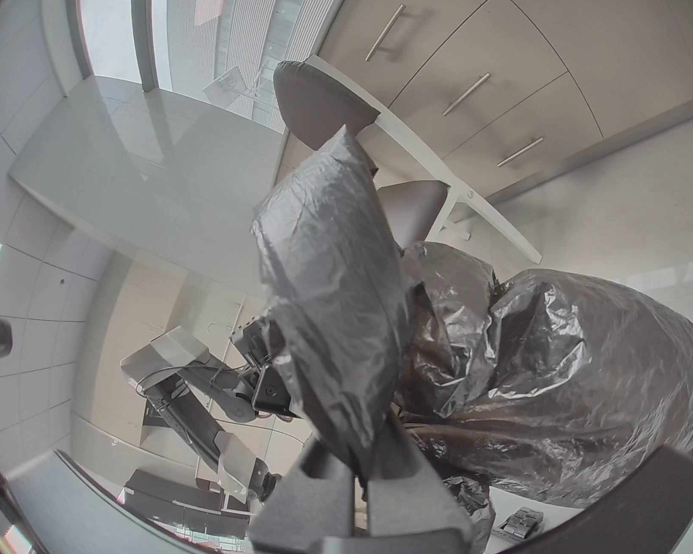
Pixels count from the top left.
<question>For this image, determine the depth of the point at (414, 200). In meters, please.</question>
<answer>It's 0.418 meters away.</answer>
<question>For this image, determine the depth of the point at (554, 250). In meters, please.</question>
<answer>It's 0.474 meters away.</answer>
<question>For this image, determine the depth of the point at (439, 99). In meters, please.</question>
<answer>It's 0.417 meters away.</answer>
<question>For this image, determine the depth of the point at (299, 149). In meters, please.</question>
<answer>It's 0.699 meters away.</answer>
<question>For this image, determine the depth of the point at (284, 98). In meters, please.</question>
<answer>It's 0.363 meters away.</answer>
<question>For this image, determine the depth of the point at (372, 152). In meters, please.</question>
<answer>It's 0.640 meters away.</answer>
